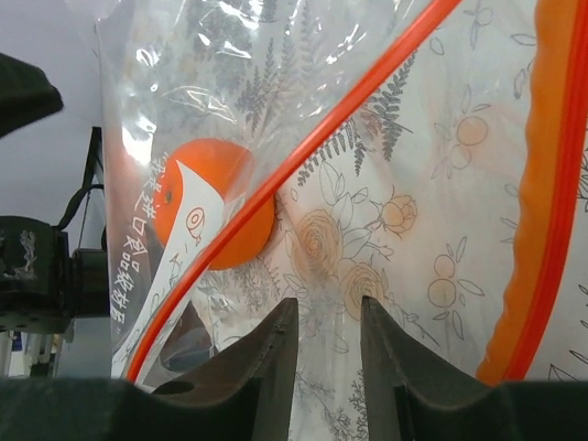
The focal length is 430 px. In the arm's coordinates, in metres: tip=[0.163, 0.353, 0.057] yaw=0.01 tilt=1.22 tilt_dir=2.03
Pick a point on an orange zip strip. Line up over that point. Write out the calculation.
Orange zip strip: pixel (570, 10)
Going straight down, the gripper lands at: (409, 309)
Gap right in the picture ≈ 0.071 m
Gap up in the picture ≈ 0.091 m
Picture right, in the arm's axes = (cos(yaw), sin(yaw)) = (cos(0.01), sin(0.01)) = (1.000, 0.010)
Picture up, in the arm's axes = (-sin(yaw), cos(yaw)) = (-0.010, 1.000)
Move = gap right × picture right + gap up × picture up = 0.071 × (1.000, 0.010) + 0.091 × (-0.010, 1.000) = (0.070, 0.092) m
New position = tip + move = (0.163, 0.353) + (0.070, 0.092) = (0.233, 0.445) m
Distance to move = √(0.070² + 0.092²) = 0.116 m
Lined up already (within 0.02 m)? 0.116 ≥ 0.02, so no
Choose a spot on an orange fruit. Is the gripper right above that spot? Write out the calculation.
Orange fruit: pixel (218, 160)
Going straight down, the gripper lands at: (409, 309)
Gap right in the picture ≈ -0.088 m
Gap up in the picture ≈ 0.077 m
Picture right, in the arm's axes = (cos(yaw), sin(yaw)) = (cos(0.01), sin(0.01)) = (1.000, 0.010)
Picture up, in the arm's axes = (-sin(yaw), cos(yaw)) = (-0.010, 1.000)
Move = gap right × picture right + gap up × picture up = -0.088 × (1.000, 0.010) + 0.077 × (-0.010, 1.000) = (-0.089, 0.076) m
New position = tip + move = (0.163, 0.353) + (-0.089, 0.076) = (0.074, 0.429) m
Distance to move = √((-0.089)² + 0.076²) = 0.117 m
Lined up (within 0.02 m)? 0.117 ≥ 0.02, so no
